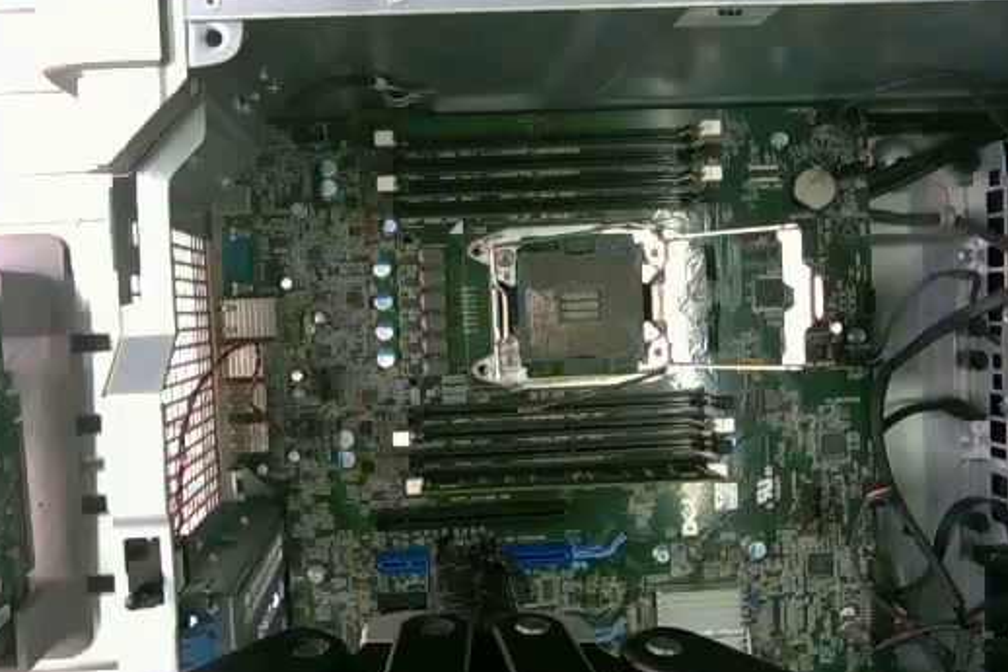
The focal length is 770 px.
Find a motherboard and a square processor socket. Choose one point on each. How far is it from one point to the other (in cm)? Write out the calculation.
Motherboard: pixel (571, 337), depth ≈ 35.8 cm
Square processor socket: pixel (580, 283), depth ≈ 35.8 cm
Difference across the image ≈ 2.6 cm
Depth difference = 35.8 - 35.8 = 0.0 cm
Total distance = sqrt(difference across the image^2 + depth difference^2) = sqrt(2.6^2 + 0.0^2) = 2.6 cm
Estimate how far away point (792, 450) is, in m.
0.365
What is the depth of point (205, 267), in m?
0.313
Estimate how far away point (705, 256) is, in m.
0.359
